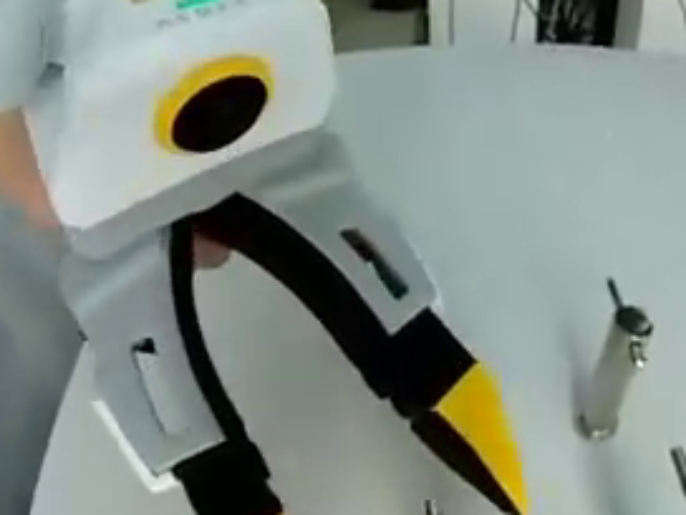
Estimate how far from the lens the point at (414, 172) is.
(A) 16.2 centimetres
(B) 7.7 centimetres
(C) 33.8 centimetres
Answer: C
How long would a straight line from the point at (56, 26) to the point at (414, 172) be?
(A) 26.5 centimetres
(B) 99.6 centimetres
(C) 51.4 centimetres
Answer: A
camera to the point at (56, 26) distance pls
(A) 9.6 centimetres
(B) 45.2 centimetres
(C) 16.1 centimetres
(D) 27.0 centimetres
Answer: A
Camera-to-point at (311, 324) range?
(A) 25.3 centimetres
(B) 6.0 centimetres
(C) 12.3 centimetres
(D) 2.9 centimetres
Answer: A
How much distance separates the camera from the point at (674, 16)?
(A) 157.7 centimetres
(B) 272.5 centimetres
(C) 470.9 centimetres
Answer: A
